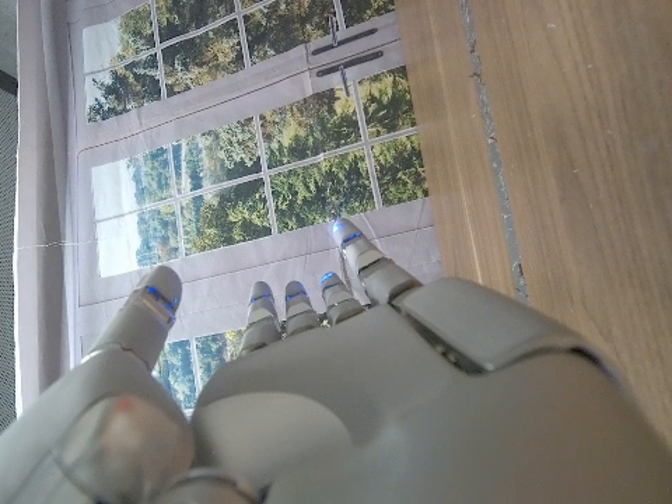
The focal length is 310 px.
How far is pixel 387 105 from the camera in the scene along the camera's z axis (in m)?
0.60

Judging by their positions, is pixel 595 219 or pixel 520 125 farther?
pixel 520 125

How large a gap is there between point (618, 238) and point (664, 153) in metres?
0.05

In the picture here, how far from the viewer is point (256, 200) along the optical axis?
1.964 ft

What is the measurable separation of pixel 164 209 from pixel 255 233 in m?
0.21

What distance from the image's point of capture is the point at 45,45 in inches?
26.56

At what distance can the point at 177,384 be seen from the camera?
22.10 inches

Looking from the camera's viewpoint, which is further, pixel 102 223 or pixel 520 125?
pixel 102 223

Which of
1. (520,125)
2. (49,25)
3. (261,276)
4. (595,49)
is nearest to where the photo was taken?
(595,49)

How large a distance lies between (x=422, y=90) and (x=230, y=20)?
17.33 inches

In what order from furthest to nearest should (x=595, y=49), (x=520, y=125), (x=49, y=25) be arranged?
1. (x=49, y=25)
2. (x=520, y=125)
3. (x=595, y=49)

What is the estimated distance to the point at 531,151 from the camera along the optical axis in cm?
25.6

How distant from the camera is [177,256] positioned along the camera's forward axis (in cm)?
59.5

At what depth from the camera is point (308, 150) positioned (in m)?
0.60

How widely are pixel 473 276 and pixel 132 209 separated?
645 millimetres

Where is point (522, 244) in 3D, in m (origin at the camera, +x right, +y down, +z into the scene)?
(0.153, -0.005, 0.288)

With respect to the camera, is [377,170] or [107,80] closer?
[377,170]

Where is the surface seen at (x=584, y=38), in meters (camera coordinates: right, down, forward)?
(0.130, -0.104, 0.191)

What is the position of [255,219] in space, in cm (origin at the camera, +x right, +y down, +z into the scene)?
(-15.9, -5.8, 59.4)

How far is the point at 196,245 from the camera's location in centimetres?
59.5

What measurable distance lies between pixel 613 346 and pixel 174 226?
0.64 m

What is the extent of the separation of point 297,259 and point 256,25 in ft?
1.50

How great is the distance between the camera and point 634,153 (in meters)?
0.17
